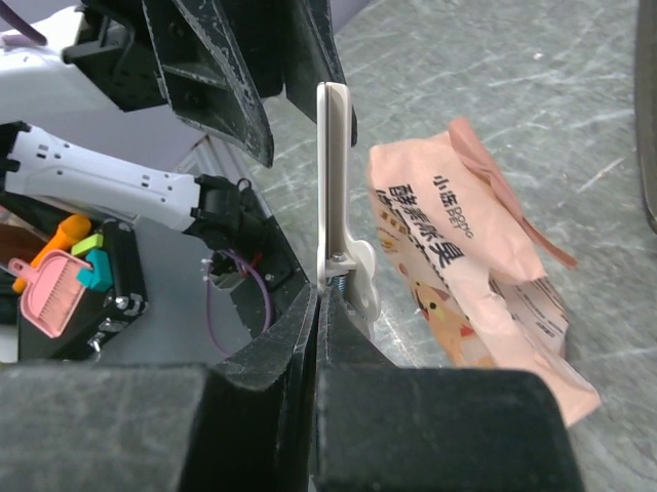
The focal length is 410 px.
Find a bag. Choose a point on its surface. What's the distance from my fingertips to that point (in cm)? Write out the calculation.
Where the fingertips would meet: pixel (321, 294), depth ≈ 14.9 cm
Bag: pixel (457, 235), depth ≈ 35.0 cm
Ahead = object depth − fingertip depth = 35.0 − 14.9 = 20.1 cm
Right of the fingertips ≈ 11.1 cm
Down from the fingertips ≈ -2.6 cm
Straight-line distance = √(ahead² + right² + down²) = √(20.1² + 11.1² + (-2.6)²) = 23.1 cm
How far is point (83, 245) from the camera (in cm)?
75.2
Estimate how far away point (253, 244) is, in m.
0.613
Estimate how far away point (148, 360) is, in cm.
68.9
